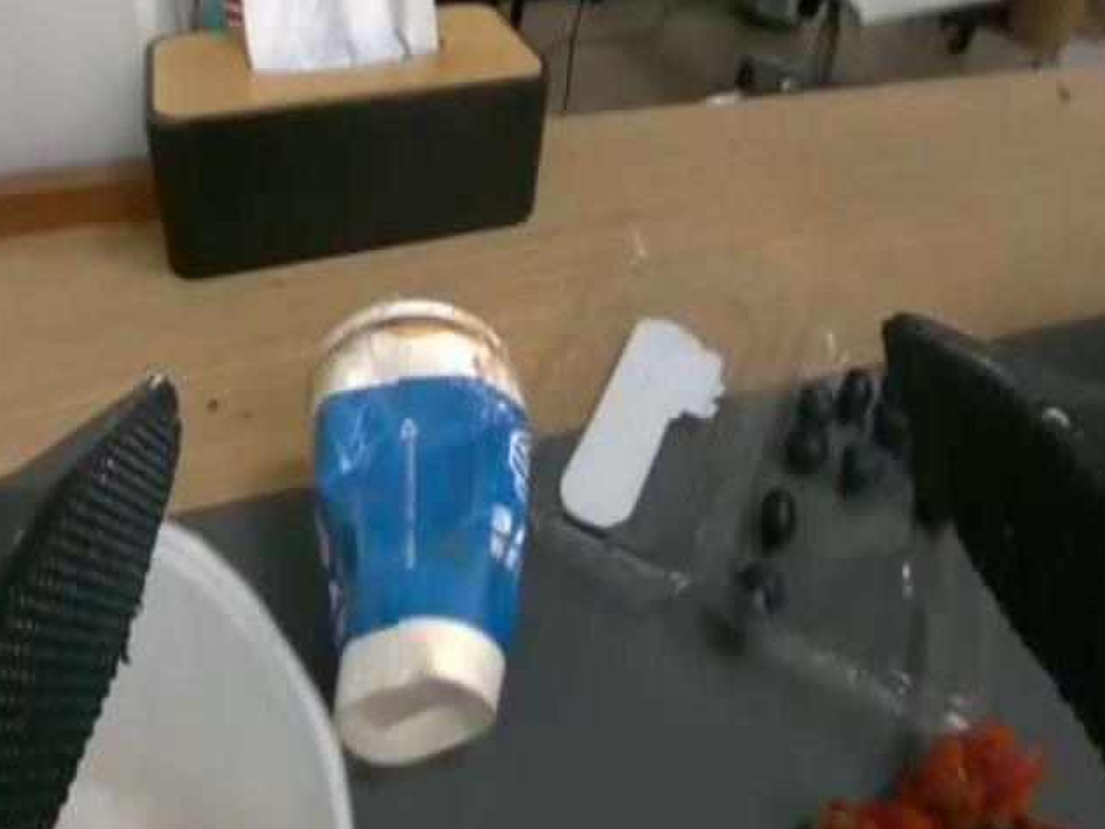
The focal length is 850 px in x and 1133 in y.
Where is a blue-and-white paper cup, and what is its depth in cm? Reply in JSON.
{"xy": [422, 520], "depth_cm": 28.4}
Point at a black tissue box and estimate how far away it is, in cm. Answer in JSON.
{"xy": [343, 125], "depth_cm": 45.6}
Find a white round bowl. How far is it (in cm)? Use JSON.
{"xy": [212, 714], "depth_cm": 23.0}
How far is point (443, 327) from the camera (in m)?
0.327
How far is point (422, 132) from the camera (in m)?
0.472
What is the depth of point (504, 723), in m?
0.312
